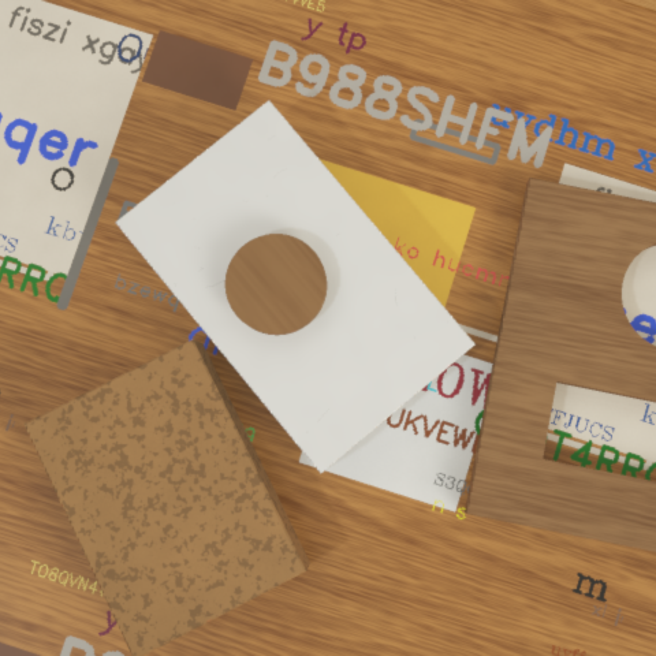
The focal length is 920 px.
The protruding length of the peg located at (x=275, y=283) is 0.7 centimeters.
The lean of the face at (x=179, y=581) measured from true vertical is 90°.
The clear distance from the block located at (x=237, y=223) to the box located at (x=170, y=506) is 0.6 centimeters.
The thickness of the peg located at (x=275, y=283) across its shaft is 4.2 centimeters.
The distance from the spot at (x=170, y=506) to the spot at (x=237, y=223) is 12.2 centimeters.
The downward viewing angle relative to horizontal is 83°.
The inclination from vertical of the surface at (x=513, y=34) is 90°.
